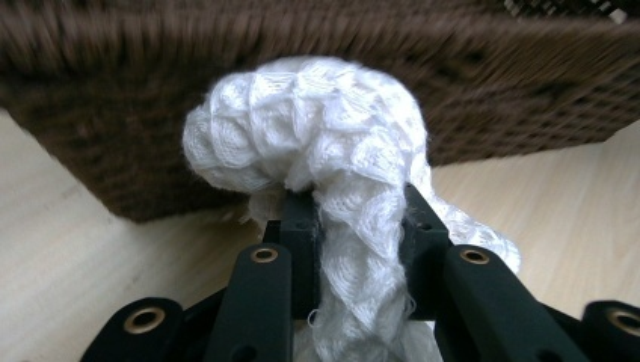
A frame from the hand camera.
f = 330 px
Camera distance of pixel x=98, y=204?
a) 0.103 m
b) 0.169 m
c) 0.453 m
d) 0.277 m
b

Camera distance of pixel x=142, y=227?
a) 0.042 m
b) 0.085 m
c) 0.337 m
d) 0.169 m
d

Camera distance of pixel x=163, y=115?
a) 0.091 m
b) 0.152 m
a

